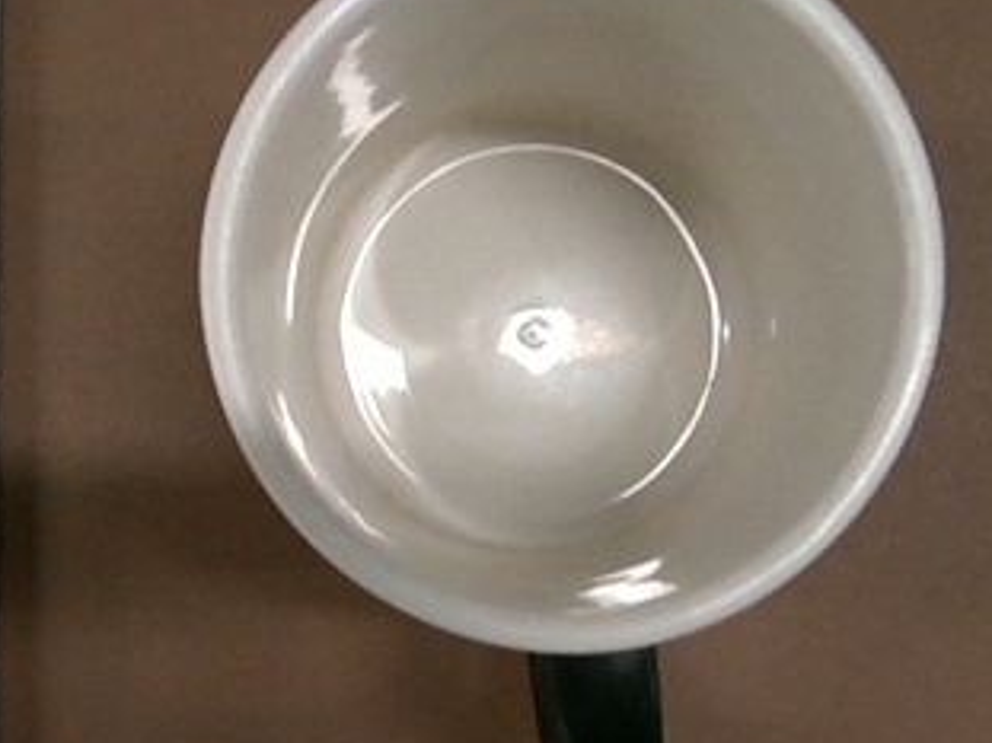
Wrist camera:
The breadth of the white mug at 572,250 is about 0.10 m.
